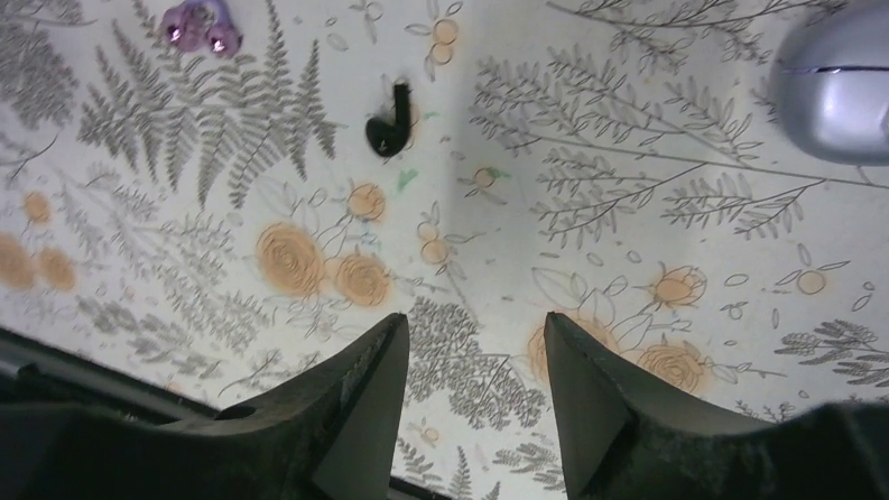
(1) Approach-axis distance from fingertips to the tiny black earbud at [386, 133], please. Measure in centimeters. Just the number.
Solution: 9.0
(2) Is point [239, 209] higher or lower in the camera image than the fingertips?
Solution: higher
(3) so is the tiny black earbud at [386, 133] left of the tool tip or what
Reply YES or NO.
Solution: YES
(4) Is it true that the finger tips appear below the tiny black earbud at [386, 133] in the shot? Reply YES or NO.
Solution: YES
